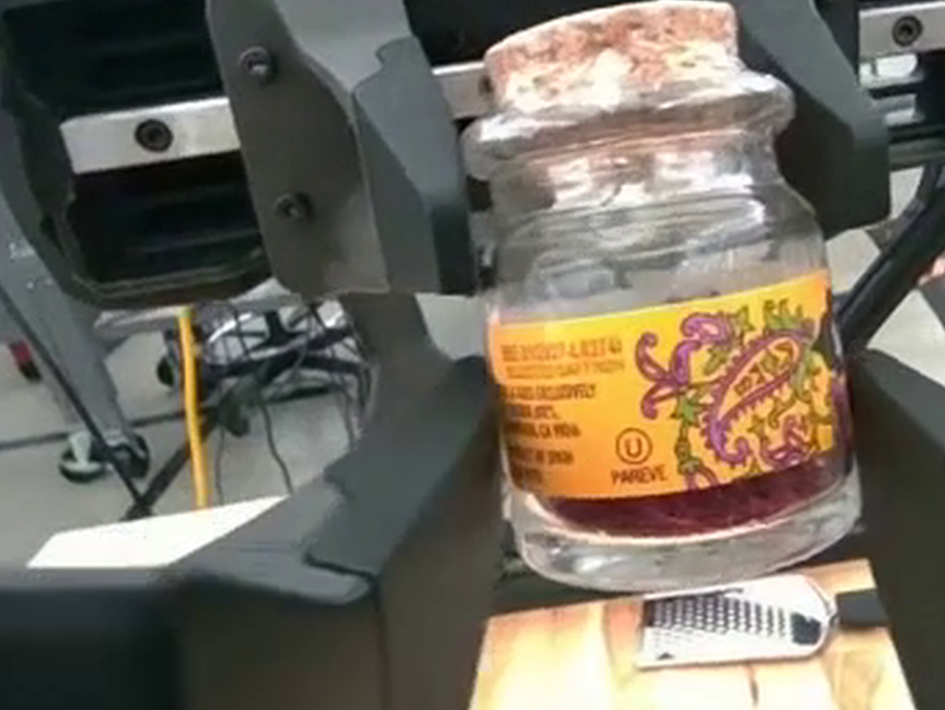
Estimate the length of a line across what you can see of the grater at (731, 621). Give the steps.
Actual span ≈ 11.4 cm
Edges: (642, 628), (835, 614)
Span in pixels = sqrt((835 - 642)^2 + (628 - 614)^2) = 194 px
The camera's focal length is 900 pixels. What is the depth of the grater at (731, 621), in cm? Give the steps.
Distance from the camera = focal length * actual span / span in pixels = 900 * 11.4 / 194 = 52.9 cm
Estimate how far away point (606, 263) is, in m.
0.090
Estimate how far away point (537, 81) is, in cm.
9.5
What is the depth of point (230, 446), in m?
2.631
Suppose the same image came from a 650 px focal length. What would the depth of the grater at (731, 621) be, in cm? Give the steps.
Distance from the camera = focal length * actual span / span in pixels = 650 * 11.4 / 194 = 38.2 cm
